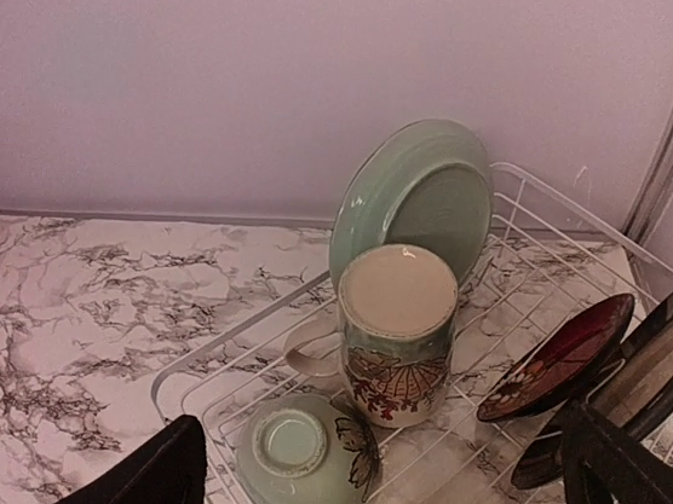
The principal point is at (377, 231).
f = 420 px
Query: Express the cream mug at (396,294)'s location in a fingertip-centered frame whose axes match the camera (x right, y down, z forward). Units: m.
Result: (0.011, -0.014, 0.158)
